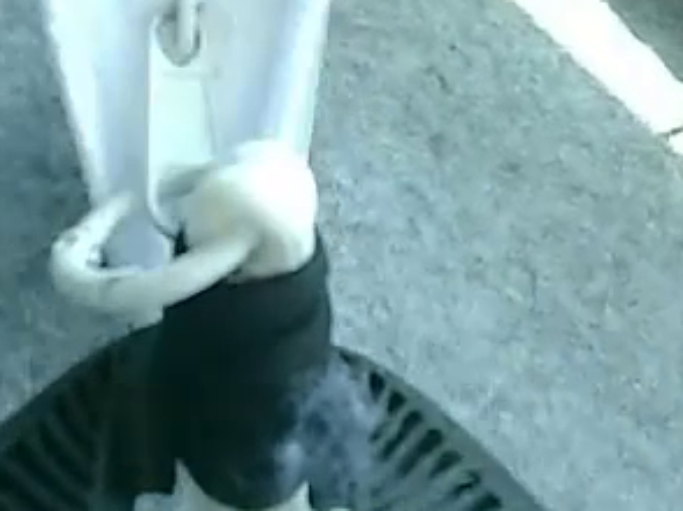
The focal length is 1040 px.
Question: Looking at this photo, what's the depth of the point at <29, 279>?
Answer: 287 mm

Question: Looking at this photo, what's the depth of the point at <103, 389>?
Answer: 108 mm

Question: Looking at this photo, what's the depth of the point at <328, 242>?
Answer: 326 mm

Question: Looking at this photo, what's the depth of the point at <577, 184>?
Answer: 371 mm

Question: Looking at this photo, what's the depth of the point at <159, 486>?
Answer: 103 mm

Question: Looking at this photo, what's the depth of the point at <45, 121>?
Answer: 311 mm

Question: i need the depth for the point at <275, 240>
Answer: 87 mm

